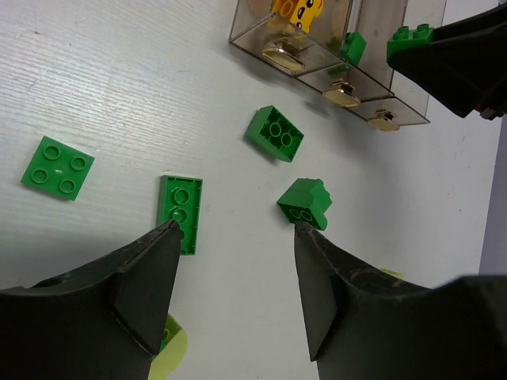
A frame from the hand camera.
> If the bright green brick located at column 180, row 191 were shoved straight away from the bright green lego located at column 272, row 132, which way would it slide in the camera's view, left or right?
Left.
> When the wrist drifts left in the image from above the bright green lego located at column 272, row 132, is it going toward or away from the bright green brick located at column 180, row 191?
Toward.
